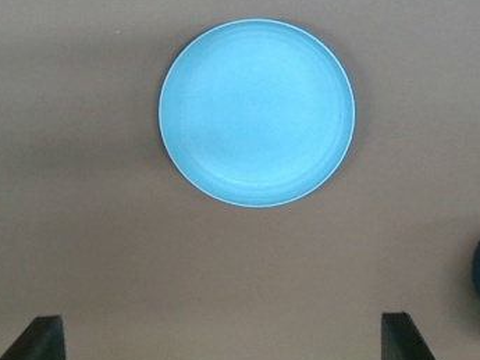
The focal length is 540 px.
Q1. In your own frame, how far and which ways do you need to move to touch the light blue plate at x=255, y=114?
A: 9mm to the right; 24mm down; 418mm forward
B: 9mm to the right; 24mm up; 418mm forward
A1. B

